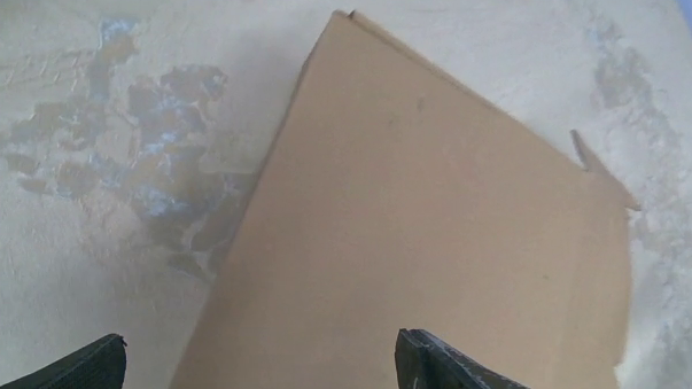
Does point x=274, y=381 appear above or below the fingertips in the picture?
Below.
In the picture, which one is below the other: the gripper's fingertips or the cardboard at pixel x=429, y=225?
The gripper's fingertips.
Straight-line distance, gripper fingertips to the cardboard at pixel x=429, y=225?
Approx. 0.134 metres.
